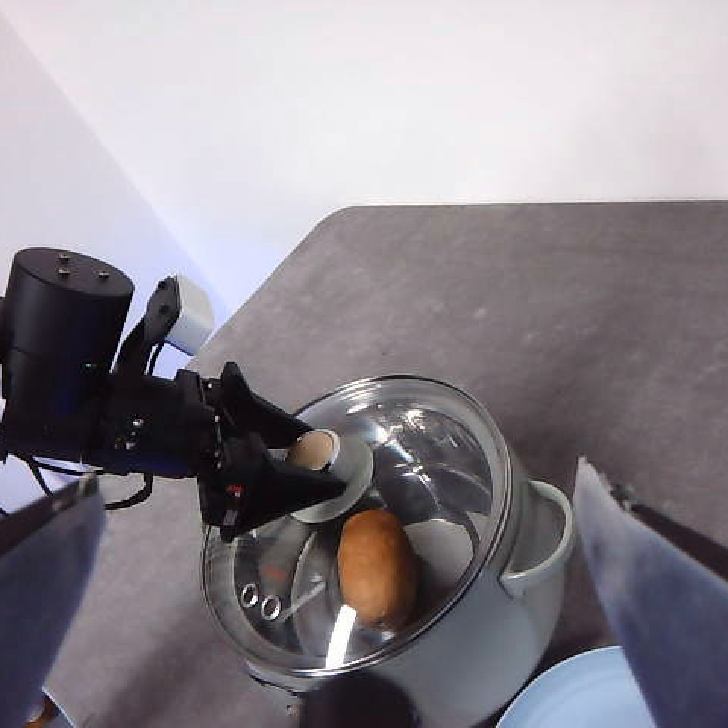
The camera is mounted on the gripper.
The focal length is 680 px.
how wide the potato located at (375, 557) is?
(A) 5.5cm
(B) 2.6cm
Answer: A
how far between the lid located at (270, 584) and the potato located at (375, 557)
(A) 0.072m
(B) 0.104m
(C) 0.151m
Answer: B
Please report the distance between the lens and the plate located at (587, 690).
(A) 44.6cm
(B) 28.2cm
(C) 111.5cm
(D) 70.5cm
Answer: A
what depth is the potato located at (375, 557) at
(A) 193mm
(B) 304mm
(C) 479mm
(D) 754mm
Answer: C
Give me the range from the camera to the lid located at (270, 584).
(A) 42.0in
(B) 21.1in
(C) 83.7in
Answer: B
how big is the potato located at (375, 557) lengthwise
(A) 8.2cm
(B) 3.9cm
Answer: A
